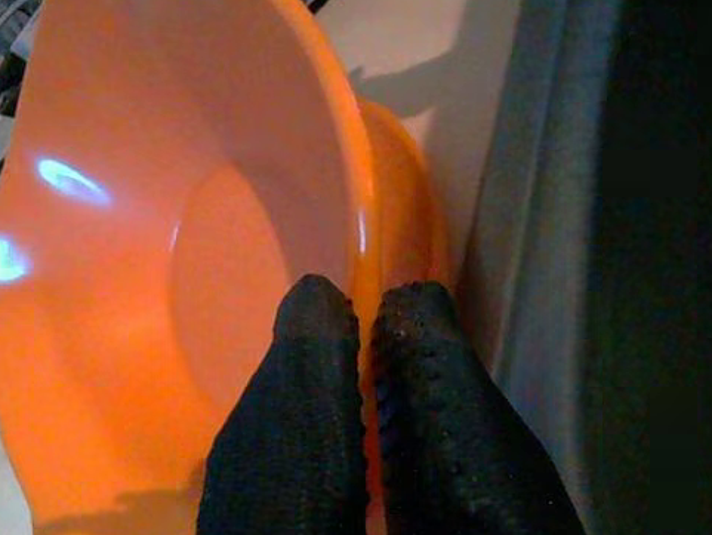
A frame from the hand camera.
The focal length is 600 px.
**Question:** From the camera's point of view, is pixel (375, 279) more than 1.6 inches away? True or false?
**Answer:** true

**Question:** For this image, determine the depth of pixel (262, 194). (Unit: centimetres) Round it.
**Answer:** Estimated at 19 centimetres.

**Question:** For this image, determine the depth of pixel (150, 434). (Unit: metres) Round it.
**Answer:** Its depth is about 0.21 metres.

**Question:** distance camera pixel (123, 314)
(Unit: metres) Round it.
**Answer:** Close to 0.22 metres.

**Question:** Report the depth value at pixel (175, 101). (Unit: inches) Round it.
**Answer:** 8 inches.

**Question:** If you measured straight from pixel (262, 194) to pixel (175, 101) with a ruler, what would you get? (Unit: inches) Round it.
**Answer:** It comes to 2 inches.

